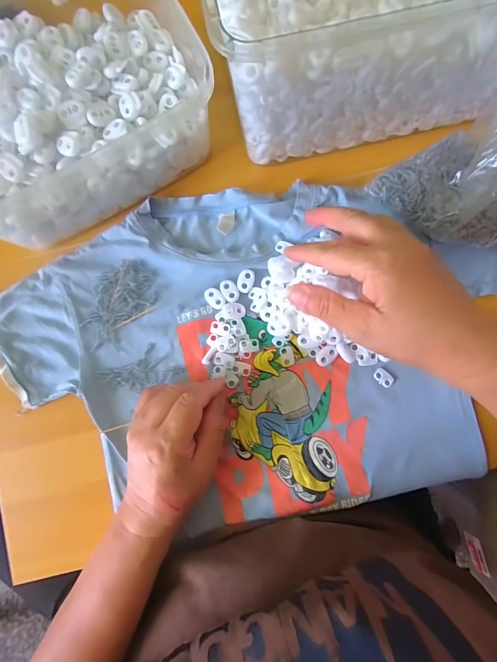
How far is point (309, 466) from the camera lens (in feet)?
0.969

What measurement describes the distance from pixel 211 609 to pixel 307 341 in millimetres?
217

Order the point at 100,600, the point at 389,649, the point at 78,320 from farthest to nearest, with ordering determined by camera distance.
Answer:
the point at 78,320
the point at 100,600
the point at 389,649

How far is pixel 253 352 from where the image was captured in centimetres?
30.6

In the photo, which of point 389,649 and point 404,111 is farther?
point 404,111

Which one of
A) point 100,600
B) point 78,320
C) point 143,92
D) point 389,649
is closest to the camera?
point 389,649

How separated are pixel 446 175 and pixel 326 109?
114mm

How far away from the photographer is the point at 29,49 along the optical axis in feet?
0.841

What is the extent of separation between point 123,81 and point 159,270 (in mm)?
156

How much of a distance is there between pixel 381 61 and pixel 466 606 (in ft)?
1.150

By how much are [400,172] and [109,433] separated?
1.154 feet

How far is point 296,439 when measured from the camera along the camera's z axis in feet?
0.975

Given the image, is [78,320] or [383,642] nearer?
[383,642]

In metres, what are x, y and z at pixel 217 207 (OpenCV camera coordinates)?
(-0.030, -0.120, 0.315)

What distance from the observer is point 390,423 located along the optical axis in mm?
298

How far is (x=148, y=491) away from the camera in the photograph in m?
0.244

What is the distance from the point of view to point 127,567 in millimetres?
245

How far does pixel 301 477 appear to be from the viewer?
29.2cm

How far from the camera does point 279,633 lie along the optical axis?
18.3 centimetres

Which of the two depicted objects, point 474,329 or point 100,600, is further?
point 100,600

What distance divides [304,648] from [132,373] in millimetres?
233

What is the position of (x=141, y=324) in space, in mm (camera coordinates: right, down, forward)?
(-102, -7, 312)

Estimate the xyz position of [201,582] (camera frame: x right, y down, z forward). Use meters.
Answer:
(-0.036, 0.193, 0.249)
